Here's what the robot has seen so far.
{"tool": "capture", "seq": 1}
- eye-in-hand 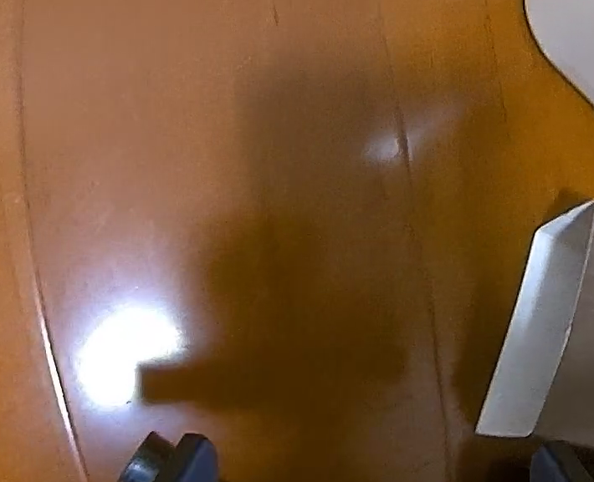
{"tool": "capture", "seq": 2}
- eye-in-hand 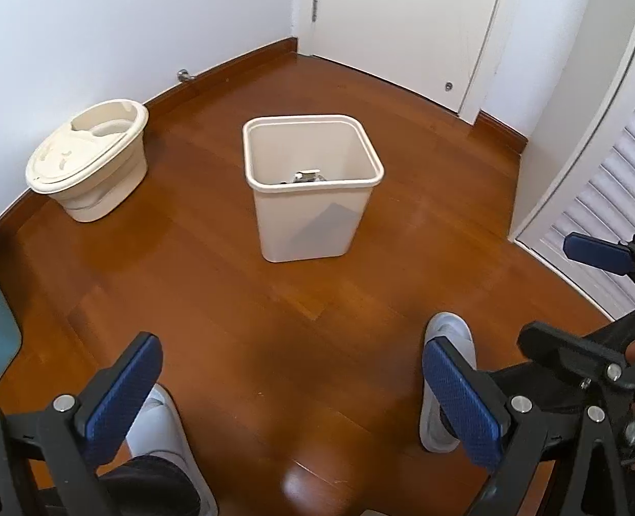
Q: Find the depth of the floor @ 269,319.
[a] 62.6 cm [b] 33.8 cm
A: [a]
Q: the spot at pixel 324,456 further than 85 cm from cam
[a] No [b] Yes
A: [a]
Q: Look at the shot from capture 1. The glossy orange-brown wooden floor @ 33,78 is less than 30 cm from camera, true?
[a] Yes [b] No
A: [a]
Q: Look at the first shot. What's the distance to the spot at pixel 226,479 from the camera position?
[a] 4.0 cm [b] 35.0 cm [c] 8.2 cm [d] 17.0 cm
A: [d]
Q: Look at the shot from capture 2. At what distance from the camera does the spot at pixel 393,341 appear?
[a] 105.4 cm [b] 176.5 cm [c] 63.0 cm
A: [c]
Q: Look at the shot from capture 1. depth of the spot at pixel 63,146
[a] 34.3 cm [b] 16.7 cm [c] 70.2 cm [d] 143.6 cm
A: [b]
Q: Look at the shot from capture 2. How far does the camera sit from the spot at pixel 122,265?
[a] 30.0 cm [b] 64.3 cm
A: [b]
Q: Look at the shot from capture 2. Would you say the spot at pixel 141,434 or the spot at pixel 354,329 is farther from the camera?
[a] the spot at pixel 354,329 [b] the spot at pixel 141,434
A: [a]
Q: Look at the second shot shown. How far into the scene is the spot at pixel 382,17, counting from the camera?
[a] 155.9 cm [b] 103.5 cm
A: [b]
